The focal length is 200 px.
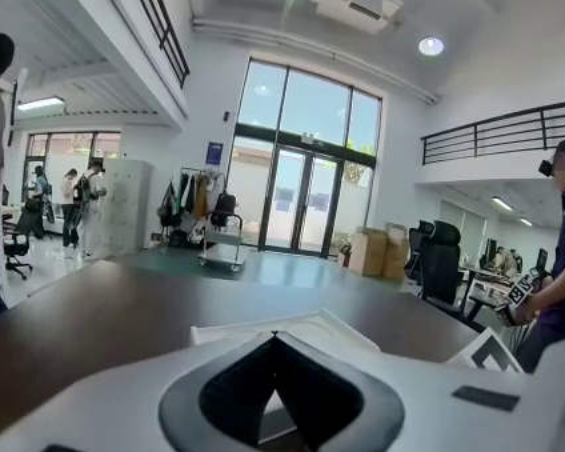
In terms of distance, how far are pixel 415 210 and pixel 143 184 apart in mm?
6510

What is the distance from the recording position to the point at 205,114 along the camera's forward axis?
12.123 ft

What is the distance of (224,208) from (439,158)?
17.471ft

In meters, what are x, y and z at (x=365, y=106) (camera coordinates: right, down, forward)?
(2.177, -3.127, 4.628)

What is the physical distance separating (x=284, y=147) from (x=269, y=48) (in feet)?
7.853

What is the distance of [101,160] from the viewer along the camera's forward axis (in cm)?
345.2

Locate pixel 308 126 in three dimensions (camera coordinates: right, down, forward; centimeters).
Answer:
(61.7, -234.2, 443.3)

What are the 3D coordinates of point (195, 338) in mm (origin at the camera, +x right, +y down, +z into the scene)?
(-119, 153, 238)

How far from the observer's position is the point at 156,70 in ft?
6.656

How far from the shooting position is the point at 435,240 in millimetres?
1368

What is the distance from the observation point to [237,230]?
166.57 inches

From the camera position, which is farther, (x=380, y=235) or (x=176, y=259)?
(x=380, y=235)

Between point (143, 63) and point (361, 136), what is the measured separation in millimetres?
4722

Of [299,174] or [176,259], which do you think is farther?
[299,174]

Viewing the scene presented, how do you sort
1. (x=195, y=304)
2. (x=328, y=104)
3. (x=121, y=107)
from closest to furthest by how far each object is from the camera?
(x=195, y=304)
(x=121, y=107)
(x=328, y=104)

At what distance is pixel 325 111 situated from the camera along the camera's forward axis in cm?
446.5

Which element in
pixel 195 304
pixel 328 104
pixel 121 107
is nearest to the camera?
pixel 195 304

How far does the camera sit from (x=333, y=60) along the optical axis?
407.0 cm

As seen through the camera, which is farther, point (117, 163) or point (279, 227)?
point (279, 227)

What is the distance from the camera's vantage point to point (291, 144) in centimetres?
440.4

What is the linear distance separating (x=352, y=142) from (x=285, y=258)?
3262 mm

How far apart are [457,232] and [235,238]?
101.56 inches

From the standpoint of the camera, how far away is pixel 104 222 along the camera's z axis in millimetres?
3172
